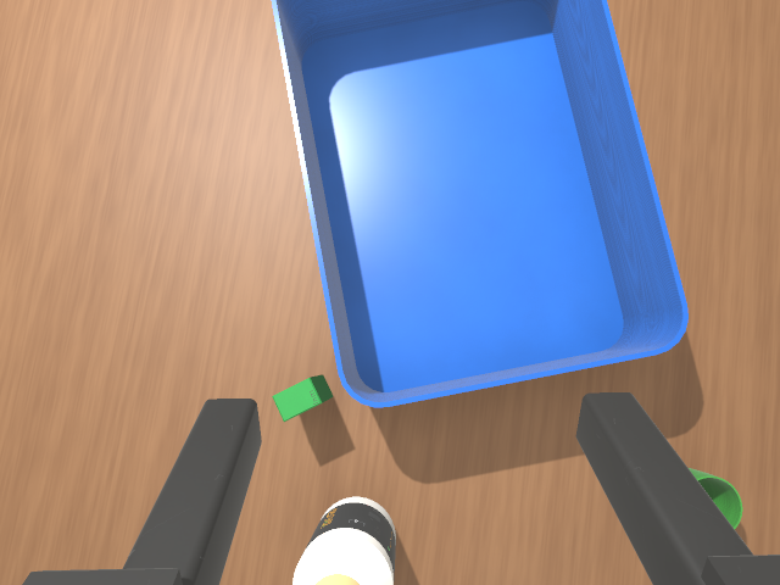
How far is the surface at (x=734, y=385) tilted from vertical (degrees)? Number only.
90
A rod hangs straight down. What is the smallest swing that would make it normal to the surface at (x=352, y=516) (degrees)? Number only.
90
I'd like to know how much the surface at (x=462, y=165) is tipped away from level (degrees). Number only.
0
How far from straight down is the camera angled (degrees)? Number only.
7
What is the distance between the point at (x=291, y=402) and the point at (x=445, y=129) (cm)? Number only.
22
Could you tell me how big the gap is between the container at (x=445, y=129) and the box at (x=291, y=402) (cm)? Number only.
2
